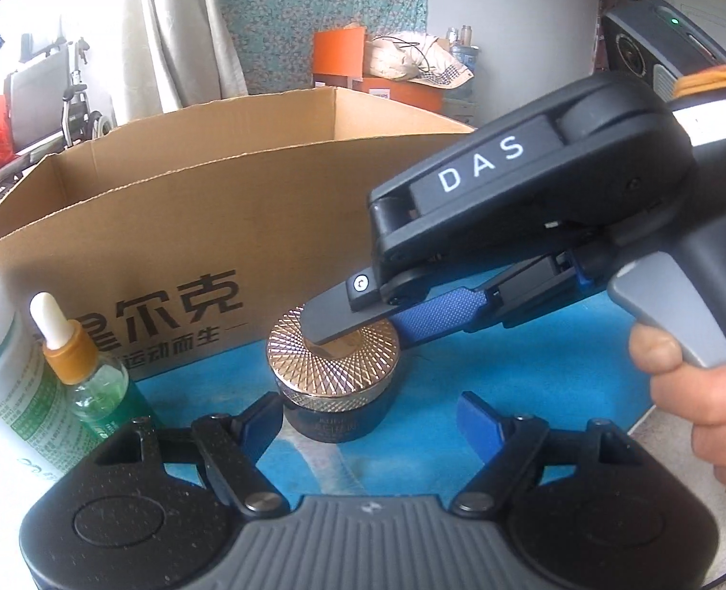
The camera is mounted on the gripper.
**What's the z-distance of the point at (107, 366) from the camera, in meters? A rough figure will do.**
0.12

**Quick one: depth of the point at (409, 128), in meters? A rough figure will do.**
0.26

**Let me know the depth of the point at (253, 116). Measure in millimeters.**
323

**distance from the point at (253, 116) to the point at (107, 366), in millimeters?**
295

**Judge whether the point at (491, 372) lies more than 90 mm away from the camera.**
yep

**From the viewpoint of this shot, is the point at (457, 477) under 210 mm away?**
yep

